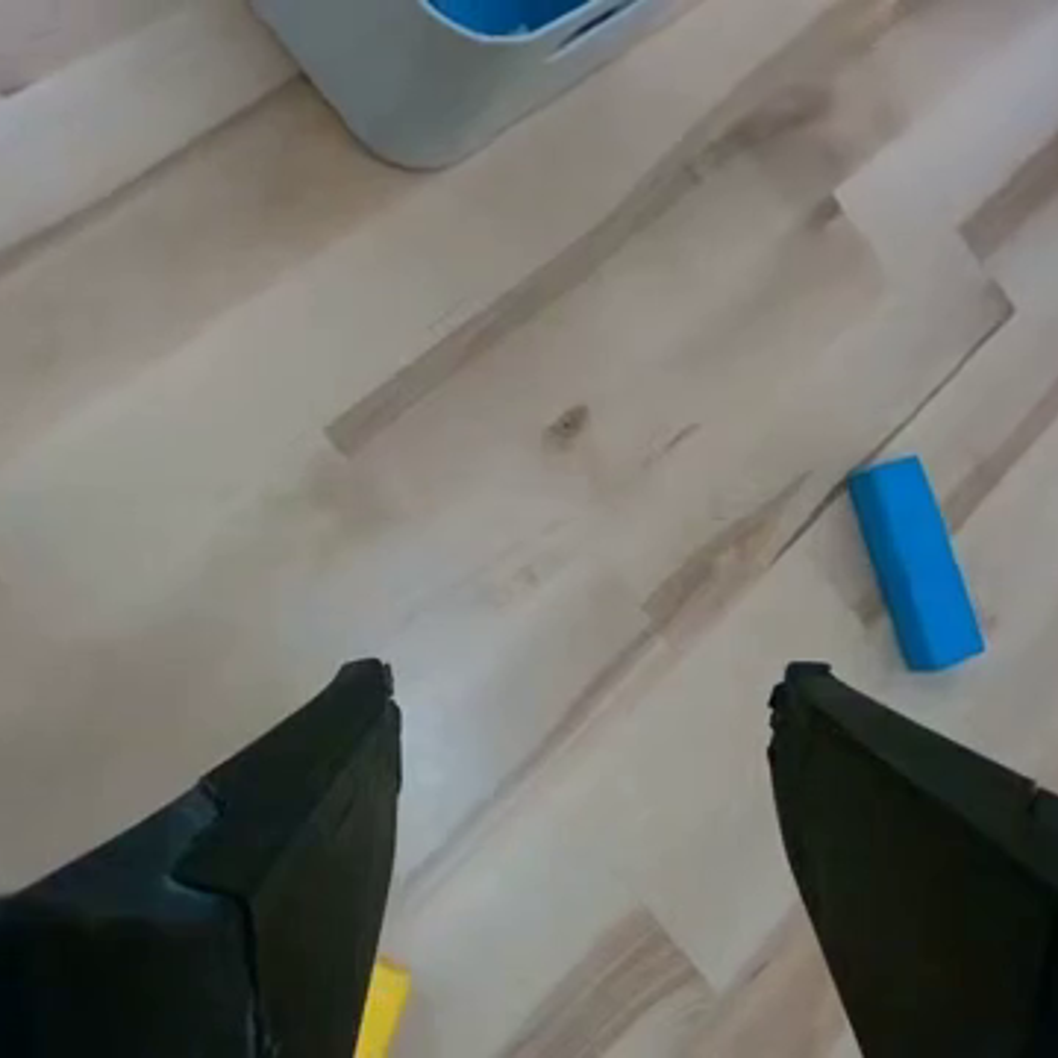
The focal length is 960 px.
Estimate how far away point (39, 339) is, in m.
0.27
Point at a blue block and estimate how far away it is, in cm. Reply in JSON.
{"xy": [894, 504], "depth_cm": 33.9}
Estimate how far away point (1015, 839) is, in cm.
6.6
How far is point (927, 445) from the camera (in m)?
0.37
